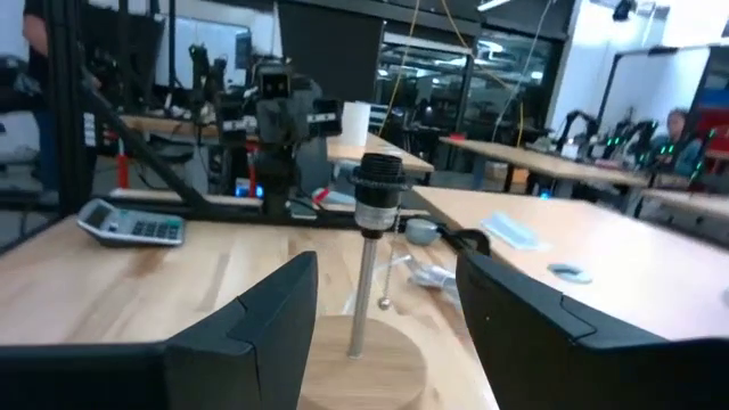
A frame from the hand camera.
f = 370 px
Operator: camera view, up or down, to get the fingers pointed at the lamp located at x=365, y=284
Robot: down
Operator: From the jaws, how far left or right is the lamp located at x=365, y=284, in centimeters? No need to be exact.
Robot: left 1
Operator: how far do I still have to push forward to be even with the lamp located at x=365, y=284
Report lengths in centimeters. No need to be exact.
Robot: 19
